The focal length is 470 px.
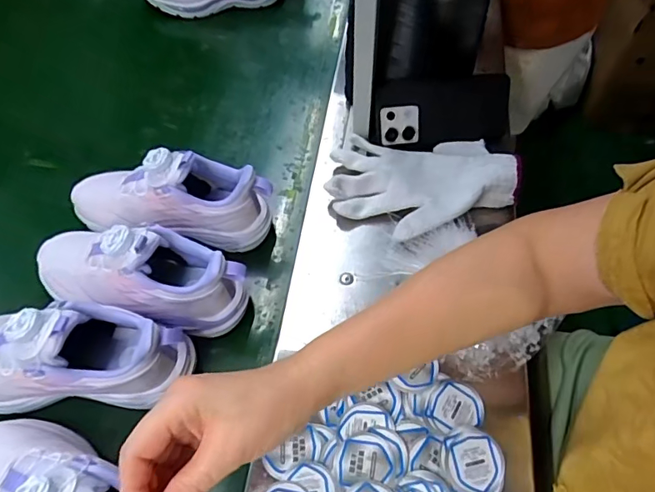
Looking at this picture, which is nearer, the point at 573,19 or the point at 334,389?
the point at 334,389

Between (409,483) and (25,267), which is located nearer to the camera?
(409,483)

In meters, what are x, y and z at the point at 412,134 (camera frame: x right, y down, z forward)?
(0.104, -0.132, 0.562)

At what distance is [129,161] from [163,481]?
434 millimetres

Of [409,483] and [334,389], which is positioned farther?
[409,483]

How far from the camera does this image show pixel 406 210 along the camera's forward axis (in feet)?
1.668

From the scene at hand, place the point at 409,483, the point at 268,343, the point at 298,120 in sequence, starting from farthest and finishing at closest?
the point at 298,120, the point at 268,343, the point at 409,483

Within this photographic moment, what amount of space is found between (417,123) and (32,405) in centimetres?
47.5

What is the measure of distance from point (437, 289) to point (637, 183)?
0.146 metres

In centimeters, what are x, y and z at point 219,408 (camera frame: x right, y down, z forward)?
(-6.1, 9.4, 27.9)

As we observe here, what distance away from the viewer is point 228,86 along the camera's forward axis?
2.273ft

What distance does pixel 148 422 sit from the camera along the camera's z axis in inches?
10.87

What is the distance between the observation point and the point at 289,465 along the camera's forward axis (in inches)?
15.35

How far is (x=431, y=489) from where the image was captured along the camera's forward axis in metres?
0.363

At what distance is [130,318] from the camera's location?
41.7 cm

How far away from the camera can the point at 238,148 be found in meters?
0.619

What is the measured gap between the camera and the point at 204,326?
460 mm

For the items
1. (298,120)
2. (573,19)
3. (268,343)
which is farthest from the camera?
(573,19)

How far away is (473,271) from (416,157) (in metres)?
0.244

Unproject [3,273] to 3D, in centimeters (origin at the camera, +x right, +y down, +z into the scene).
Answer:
(-33.3, 3.0, 52.8)

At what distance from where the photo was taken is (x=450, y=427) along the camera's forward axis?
1.273 feet

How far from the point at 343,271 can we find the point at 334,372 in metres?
0.193

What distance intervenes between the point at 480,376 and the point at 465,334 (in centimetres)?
9.8
